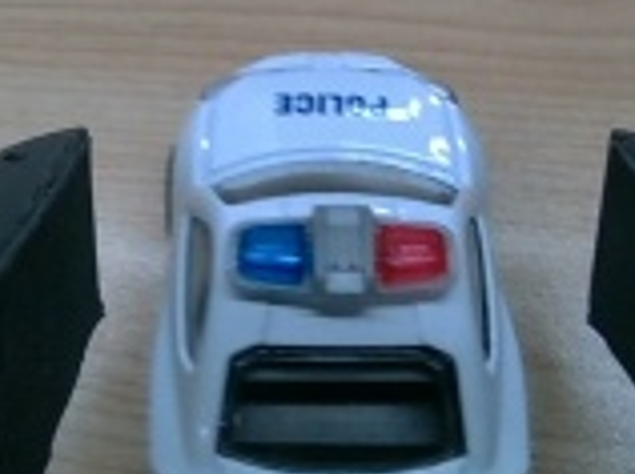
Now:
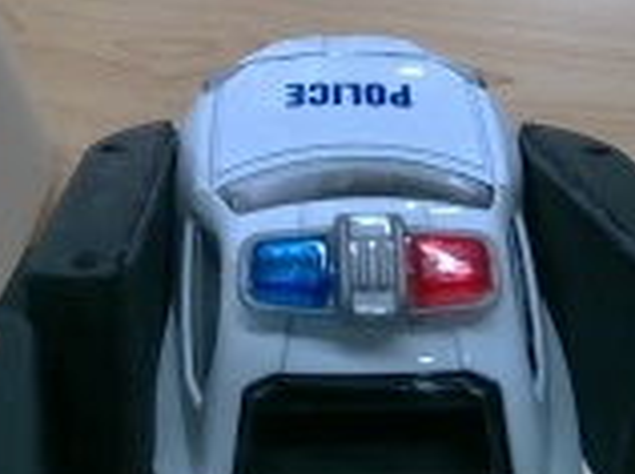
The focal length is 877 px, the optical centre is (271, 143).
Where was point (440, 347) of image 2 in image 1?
moved
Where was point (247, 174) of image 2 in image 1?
moved
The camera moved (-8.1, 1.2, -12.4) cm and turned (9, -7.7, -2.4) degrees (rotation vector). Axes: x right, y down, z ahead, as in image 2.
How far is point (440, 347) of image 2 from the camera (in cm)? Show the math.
In image 1: it moved, so can't triangulate
Estimated depth ≈ 6.5 cm
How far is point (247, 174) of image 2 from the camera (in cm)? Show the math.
In image 1: it moved, so can't triangulate
Estimated depth ≈ 7.7 cm
